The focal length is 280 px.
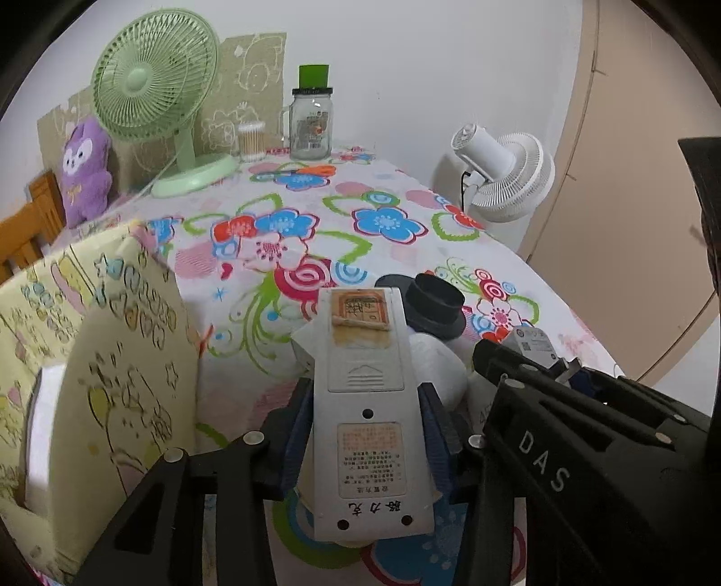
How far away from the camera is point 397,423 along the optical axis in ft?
0.340

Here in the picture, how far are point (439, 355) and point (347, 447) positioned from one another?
0.266 feet

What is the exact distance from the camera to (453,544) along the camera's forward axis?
9.9 centimetres

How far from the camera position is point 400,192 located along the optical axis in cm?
36.1

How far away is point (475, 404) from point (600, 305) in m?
1.116

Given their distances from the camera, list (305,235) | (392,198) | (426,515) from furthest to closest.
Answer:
(392,198) → (305,235) → (426,515)

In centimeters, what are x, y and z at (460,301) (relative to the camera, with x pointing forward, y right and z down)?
(18.6, 6.8, -0.9)

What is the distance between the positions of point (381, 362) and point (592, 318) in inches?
47.52

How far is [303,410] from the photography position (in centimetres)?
9.5

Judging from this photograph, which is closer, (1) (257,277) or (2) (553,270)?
(1) (257,277)

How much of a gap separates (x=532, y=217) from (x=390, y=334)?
1.261 m

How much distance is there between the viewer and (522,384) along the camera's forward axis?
7.4 cm

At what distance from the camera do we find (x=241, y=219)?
28.2 centimetres

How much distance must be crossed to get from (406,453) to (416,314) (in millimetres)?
105

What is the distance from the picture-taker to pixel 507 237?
1.113m

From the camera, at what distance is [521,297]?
230 millimetres

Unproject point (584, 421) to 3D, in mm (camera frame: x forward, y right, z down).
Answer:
(50, 57, 27)

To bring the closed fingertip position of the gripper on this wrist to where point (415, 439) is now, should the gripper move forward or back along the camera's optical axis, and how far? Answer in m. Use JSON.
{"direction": "back", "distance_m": 0.030}

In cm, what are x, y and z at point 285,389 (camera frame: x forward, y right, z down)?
(15.5, -4.6, 4.4)

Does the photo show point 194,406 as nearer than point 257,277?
Yes

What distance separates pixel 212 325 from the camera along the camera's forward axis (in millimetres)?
181

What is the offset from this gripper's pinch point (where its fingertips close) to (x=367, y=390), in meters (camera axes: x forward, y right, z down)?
(-0.019, 0.002, -0.004)

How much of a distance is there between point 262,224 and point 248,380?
18.6 centimetres

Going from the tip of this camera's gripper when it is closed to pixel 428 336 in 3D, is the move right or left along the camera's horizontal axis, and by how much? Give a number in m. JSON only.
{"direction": "right", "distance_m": 0.040}

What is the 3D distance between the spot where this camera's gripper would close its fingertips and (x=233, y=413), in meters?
0.079

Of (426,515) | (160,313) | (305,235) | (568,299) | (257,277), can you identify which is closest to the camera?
(426,515)

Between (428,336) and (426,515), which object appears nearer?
(426,515)
